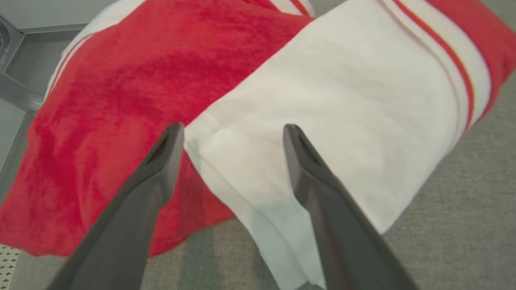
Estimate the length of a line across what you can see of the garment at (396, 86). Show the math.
Real size ≈ 14.0 cm
Edge pixels: (238, 217), (489, 10)
Size in the image = √((489 − 238)² + (217 − 10)²) = 325 px
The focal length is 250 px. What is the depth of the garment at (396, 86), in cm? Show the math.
Depth = focal length × real size / size in the image = 250 × 14.0 / 325 = 10.8 cm
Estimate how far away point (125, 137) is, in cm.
12.7
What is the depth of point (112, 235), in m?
0.061
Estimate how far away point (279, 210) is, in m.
0.103
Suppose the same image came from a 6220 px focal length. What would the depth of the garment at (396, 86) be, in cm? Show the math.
Depth = focal length × real size / size in the image = 6220 × 14.0 / 325 = 267.9 cm
